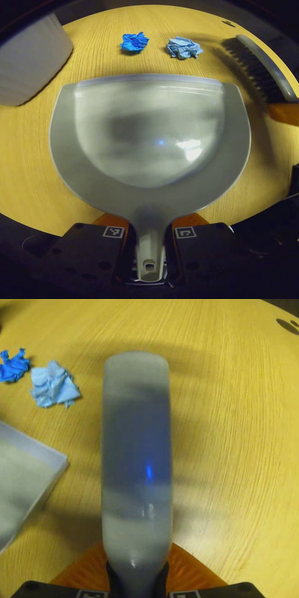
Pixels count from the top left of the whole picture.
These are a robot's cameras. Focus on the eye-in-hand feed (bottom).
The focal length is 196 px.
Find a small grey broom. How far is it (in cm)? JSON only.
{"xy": [136, 457], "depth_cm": 8.6}
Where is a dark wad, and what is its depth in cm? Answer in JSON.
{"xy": [11, 367], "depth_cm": 17.0}
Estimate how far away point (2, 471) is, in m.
0.18
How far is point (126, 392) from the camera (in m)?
0.09
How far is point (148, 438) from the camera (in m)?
0.09
